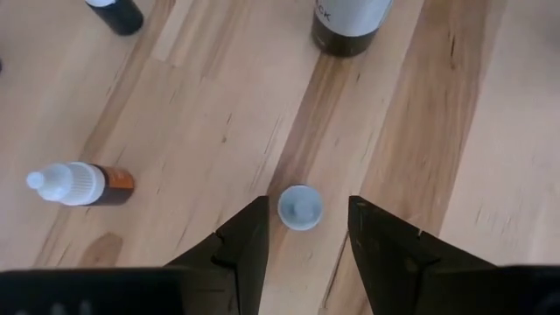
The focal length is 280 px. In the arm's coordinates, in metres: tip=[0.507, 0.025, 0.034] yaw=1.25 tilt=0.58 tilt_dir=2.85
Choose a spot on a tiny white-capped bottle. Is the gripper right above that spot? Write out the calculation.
Tiny white-capped bottle: pixel (300, 207)
Going straight down, the gripper lands at: (312, 206)
Gap right in the picture ~ -0.005 m
Gap up in the picture ~ -0.001 m
Picture right, in the arm's axes = (cos(yaw), sin(yaw)) = (cos(1.25), sin(1.25)) = (0.315, 0.949)
Picture up, in the arm's axes = (-sin(yaw), cos(yaw)) = (-0.949, 0.315)
Move = gap right * picture right + gap up * picture up = -0.005 * (0.315, 0.949) + (-0.001) * (-0.949, 0.315) = (-0.001, -0.005) m
Goal = tip + move = (0.507, 0.025) + (-0.001, -0.005) = (0.506, 0.020) m
Length of the move = sqrt((-0.001)**2 + (-0.005)**2) = 0.005 m
Lined up (within 0.02 m)? 0.005 < 0.02, so yes
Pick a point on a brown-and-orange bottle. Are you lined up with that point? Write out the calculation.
Brown-and-orange bottle: pixel (80, 185)
Going straight down, the gripper lands at: (312, 206)
Gap right in the picture ~ -0.092 m
Gap up in the picture ~ 0.007 m
Picture right, in the arm's axes = (cos(yaw), sin(yaw)) = (cos(1.25), sin(1.25)) = (0.315, 0.949)
Picture up, in the arm's axes = (-sin(yaw), cos(yaw)) = (-0.949, 0.315)
Move = gap right * picture right + gap up * picture up = -0.092 * (0.315, 0.949) + 0.007 * (-0.949, 0.315) = (-0.036, -0.085) m
Goal = tip + move = (0.507, 0.025) + (-0.036, -0.085) = (0.471, -0.060) m
Length of the move = sqrt((-0.036)**2 + (-0.085)**2) = 0.092 m
Lined up (within 0.02 m)? 0.092 >= 0.02, so no
